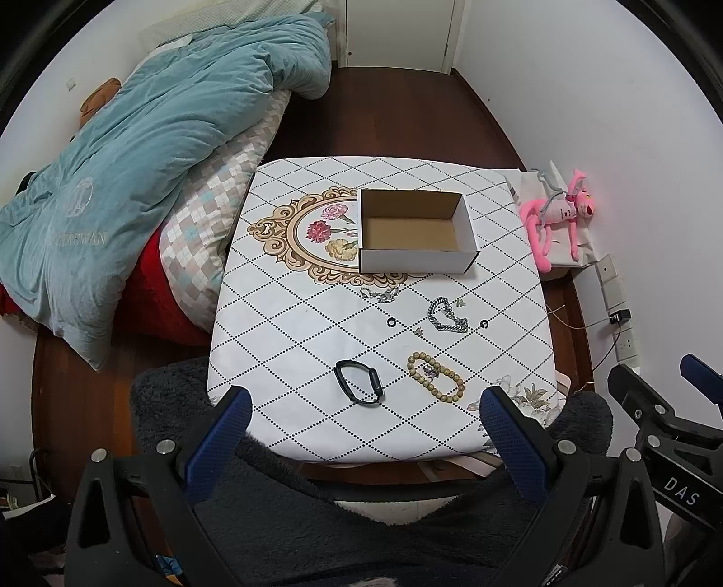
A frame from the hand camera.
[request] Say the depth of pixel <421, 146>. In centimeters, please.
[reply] 122.2
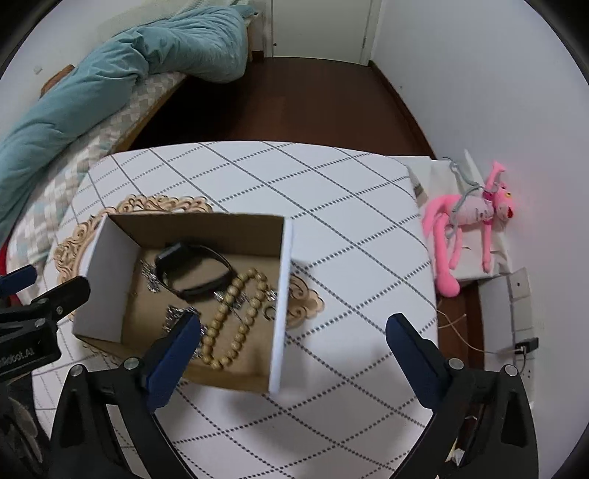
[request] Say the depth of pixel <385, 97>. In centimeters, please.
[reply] 122.9
